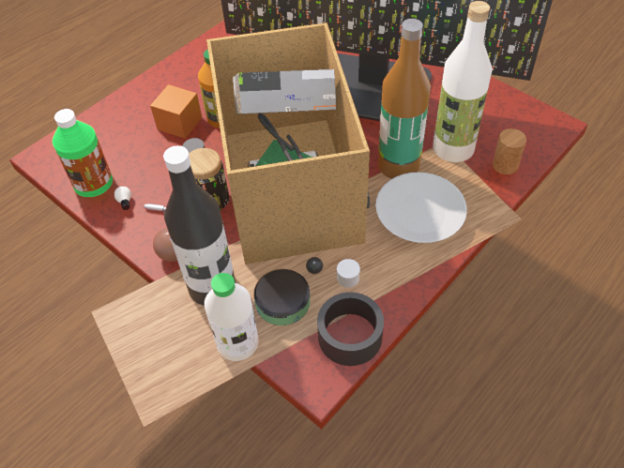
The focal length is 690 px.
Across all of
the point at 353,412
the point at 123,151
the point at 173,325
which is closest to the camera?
the point at 173,325

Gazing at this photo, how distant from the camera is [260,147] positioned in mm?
1271

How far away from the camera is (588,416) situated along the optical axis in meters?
1.64

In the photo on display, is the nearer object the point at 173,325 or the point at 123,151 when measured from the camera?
the point at 173,325

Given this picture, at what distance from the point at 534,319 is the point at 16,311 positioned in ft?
4.51

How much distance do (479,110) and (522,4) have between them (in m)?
0.18

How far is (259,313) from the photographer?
105.2cm

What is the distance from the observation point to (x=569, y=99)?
2.29 meters

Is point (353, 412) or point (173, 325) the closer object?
point (173, 325)

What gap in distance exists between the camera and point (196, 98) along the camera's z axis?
4.209 feet

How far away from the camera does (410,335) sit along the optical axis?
5.852 feet

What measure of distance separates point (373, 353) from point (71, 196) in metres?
0.60

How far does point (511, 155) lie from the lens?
3.855 feet

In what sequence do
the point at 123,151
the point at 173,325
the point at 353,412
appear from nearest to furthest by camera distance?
1. the point at 173,325
2. the point at 123,151
3. the point at 353,412

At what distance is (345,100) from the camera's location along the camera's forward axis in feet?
3.46

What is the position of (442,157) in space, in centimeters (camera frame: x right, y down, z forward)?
(23.6, -13.9, 124.0)

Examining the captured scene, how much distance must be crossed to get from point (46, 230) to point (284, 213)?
1.24 metres

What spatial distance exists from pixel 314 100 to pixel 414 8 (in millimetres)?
275

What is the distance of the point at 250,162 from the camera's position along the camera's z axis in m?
1.16

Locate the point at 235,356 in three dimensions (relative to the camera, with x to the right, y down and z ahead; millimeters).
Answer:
(-110, 178, 1007)

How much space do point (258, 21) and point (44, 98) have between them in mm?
1353

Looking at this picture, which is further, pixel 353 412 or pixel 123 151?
pixel 353 412

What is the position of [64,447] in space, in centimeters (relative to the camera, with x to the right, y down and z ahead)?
(-58.1, 50.1, 164.0)
